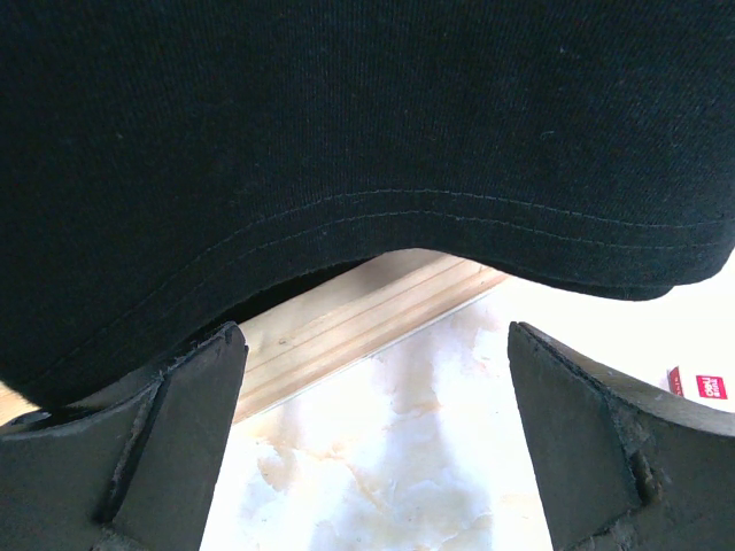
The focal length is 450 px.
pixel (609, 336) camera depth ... 221 millimetres
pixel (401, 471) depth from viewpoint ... 197 millimetres
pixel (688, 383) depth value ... 193 millimetres
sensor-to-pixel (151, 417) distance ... 89 millimetres
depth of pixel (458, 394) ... 214 millimetres
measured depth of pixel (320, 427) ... 213 millimetres
